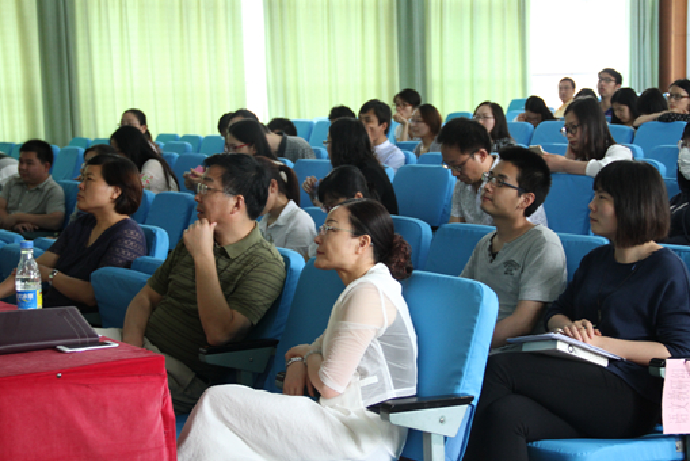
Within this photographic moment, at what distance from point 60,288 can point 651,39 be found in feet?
37.3

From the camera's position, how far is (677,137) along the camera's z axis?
572 cm

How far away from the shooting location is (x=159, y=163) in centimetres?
518

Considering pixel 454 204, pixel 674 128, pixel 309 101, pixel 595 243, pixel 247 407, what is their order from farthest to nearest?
pixel 309 101, pixel 674 128, pixel 454 204, pixel 595 243, pixel 247 407

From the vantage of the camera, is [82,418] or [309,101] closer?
[82,418]

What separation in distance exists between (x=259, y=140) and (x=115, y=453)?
324 centimetres

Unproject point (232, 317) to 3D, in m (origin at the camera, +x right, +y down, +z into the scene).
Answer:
(-0.32, 0.25, 2.32)

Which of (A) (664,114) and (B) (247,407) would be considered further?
(A) (664,114)

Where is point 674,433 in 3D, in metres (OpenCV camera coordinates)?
(0.79, 0.48, 1.94)

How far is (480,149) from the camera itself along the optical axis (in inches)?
139

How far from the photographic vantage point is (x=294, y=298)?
2.34 m

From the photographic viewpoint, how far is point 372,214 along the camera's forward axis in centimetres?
206

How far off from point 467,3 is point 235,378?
10165mm

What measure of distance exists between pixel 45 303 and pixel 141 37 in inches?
292

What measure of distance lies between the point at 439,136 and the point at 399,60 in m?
8.16

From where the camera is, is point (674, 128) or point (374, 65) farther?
point (374, 65)

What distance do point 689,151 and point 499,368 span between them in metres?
1.37

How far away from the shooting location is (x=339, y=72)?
1107cm

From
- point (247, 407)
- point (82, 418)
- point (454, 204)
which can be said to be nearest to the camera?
point (82, 418)

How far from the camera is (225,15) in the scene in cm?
1039

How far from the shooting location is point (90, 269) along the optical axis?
310 cm

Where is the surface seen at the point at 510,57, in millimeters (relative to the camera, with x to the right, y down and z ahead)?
(2453, -2564, 12081)

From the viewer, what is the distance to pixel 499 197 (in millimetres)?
2494
